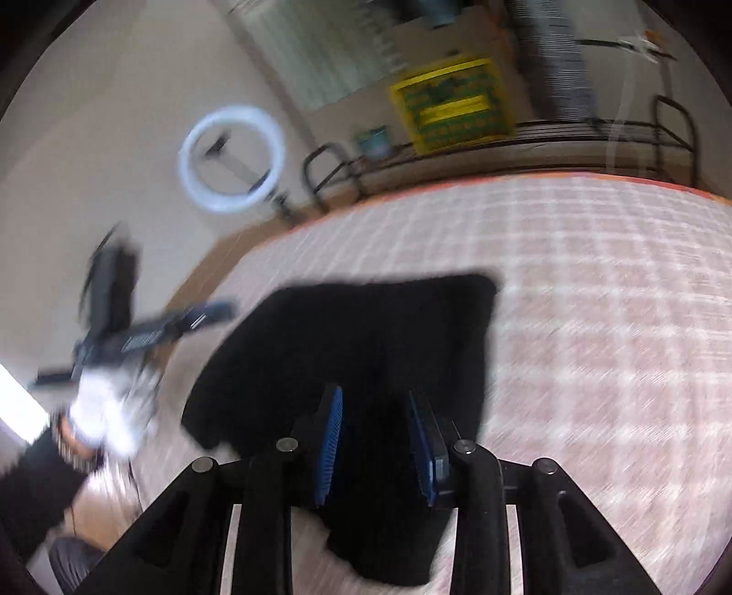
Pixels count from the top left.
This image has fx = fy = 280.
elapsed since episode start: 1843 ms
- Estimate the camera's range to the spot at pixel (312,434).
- 3.4 inches.
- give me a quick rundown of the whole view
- A black two-jaw gripper with blue pads is over a dark piece of cloth on a pink-and-white checked bed. At the left, a gloved hand is by another dark device, blurred. Behind the bed there's a black metal rail, a ring light and a yellow-and-green item.
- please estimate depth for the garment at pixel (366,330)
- 10.0 inches.
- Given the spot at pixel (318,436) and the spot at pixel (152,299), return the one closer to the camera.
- The spot at pixel (318,436).
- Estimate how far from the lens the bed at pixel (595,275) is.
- 7.3 inches.
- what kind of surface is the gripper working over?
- It's working over a bed with a checked cover.
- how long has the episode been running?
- 1843 ms
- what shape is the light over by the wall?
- It's a ring, open in the middle.
